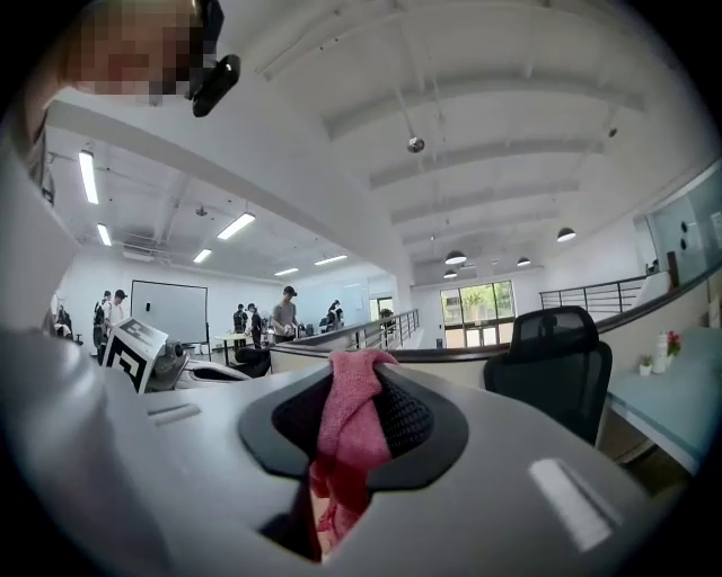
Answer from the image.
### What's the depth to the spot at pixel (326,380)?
84 mm

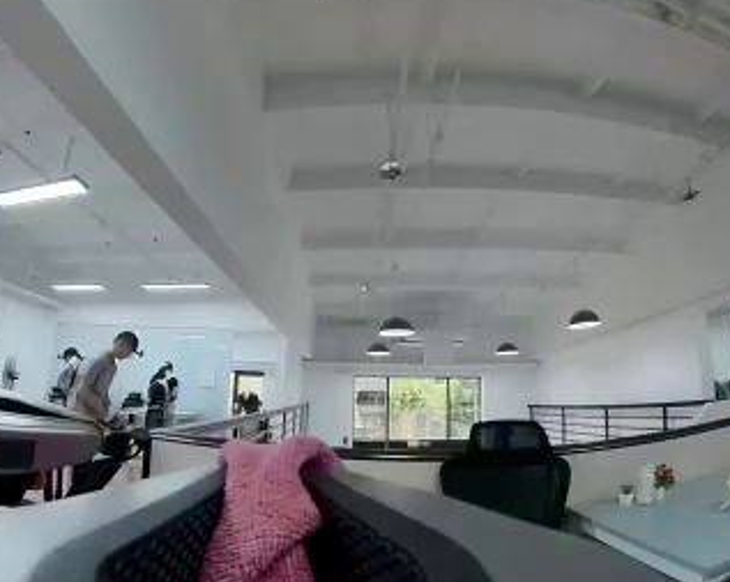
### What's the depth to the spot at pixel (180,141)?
1458 mm

